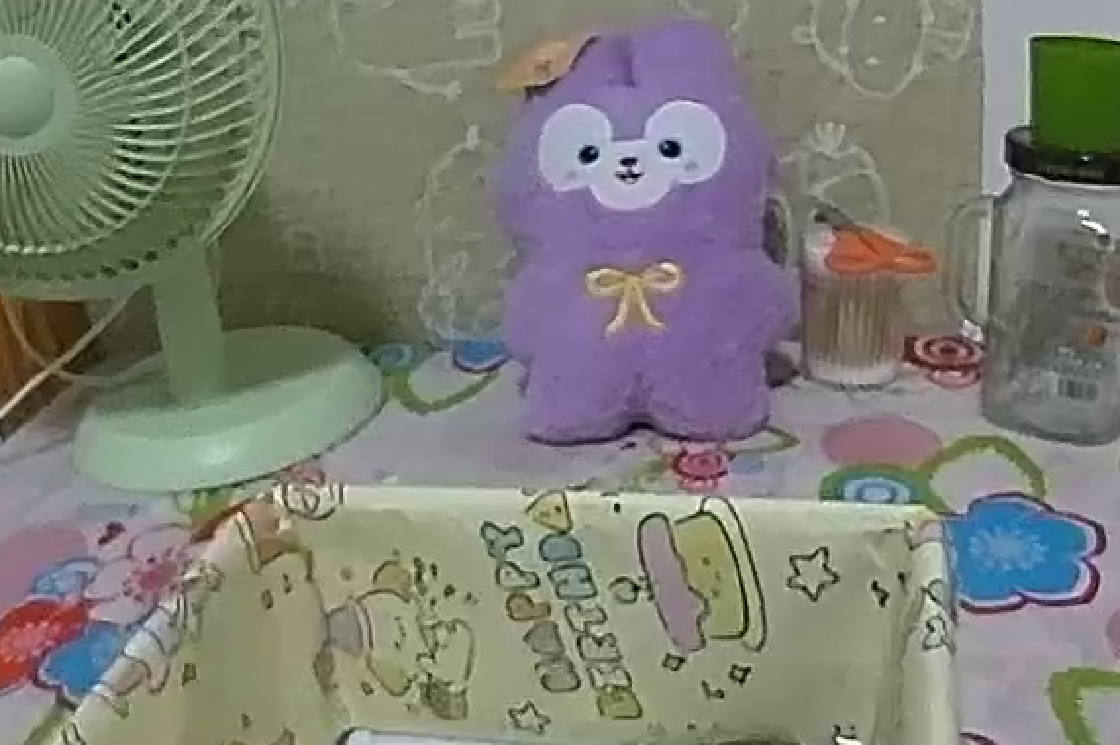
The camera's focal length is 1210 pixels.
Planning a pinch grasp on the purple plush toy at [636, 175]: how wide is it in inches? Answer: 5 inches
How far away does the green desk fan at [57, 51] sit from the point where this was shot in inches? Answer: 16 inches
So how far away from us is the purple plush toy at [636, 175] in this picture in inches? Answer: 22 inches
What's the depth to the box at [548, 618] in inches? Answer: 13 inches
